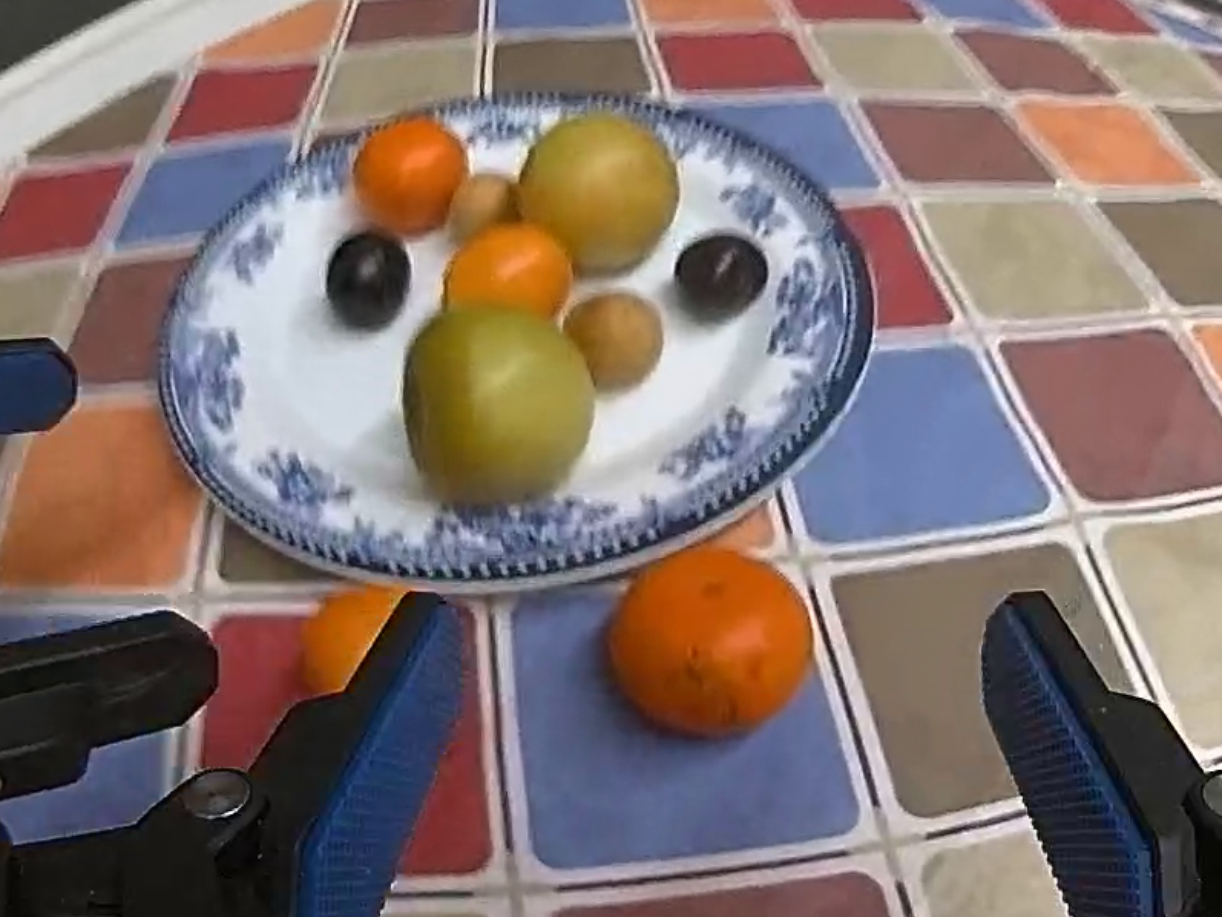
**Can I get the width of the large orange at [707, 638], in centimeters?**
4.1cm

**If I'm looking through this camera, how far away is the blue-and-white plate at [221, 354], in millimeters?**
253mm.

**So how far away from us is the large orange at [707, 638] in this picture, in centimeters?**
About 17.6cm from the camera.

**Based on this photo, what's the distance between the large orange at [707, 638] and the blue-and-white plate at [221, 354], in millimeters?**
I'd say 173mm.

